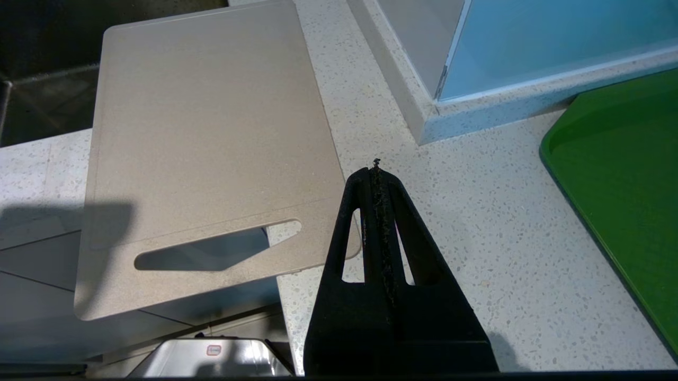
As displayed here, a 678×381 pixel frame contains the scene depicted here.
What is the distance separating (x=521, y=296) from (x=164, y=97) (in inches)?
17.20

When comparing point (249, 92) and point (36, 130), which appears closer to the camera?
point (249, 92)

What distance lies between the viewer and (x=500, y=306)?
29.3cm

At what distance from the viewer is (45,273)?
42.1cm

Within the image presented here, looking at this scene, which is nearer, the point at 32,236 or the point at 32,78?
the point at 32,236

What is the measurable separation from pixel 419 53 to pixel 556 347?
11.27 inches

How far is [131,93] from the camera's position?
1.361 feet

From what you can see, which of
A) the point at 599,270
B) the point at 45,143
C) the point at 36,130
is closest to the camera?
the point at 599,270

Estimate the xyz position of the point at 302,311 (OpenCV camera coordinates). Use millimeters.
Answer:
(-32, 99, 285)

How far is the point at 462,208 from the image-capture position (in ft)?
1.106

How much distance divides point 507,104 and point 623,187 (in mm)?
146

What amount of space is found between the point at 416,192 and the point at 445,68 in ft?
0.391

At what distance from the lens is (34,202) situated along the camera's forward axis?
1.157ft

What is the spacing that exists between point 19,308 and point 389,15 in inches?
25.14

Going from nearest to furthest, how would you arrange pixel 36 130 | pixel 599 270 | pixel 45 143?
1. pixel 599 270
2. pixel 45 143
3. pixel 36 130

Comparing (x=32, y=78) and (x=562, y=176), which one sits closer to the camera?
(x=562, y=176)

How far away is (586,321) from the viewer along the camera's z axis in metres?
0.288

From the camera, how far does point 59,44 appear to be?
670mm

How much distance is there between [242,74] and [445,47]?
25.1 cm

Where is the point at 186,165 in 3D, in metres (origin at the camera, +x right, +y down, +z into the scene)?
(-0.163, -0.029, 0.362)

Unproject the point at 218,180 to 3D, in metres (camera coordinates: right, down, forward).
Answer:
(-0.125, -0.012, 0.351)

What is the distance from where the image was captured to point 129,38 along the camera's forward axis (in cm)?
46.3

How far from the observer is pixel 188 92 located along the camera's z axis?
1.352 feet
